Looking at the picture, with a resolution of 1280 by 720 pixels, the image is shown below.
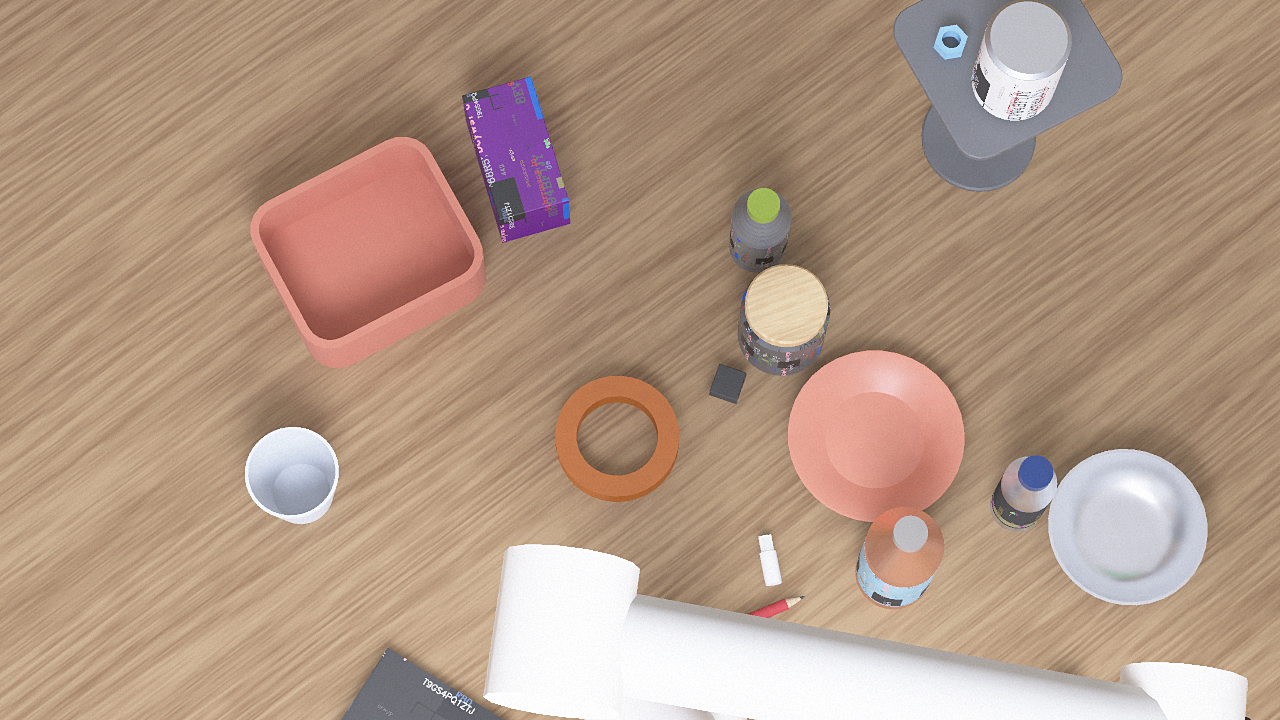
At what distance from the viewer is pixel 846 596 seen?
2.741 m

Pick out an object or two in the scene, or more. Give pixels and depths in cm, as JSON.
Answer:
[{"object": "can", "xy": [1021, 59], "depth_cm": 251.6}, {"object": "nut", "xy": [955, 34], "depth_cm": 263.0}]

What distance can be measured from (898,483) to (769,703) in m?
0.706

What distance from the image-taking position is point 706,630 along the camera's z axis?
6.790ft

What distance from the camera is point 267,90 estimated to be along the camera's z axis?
112.88 inches

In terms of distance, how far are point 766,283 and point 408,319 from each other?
0.337 metres

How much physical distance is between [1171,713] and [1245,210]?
794 millimetres

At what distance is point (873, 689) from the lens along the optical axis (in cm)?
210.2

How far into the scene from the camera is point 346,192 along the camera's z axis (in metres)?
2.828

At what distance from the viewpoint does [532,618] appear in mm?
2026

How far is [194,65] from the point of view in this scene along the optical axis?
2873mm

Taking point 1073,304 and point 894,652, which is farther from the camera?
point 1073,304

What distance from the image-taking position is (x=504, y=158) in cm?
277.3

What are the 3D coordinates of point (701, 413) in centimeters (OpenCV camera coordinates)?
(5.8, 5.0, 278.5)

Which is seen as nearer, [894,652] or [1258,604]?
[894,652]

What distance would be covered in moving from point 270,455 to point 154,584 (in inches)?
6.44

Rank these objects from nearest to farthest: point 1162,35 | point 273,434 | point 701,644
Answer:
point 701,644 → point 273,434 → point 1162,35

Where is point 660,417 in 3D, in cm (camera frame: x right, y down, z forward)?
(1.9, 5.4, 275.9)
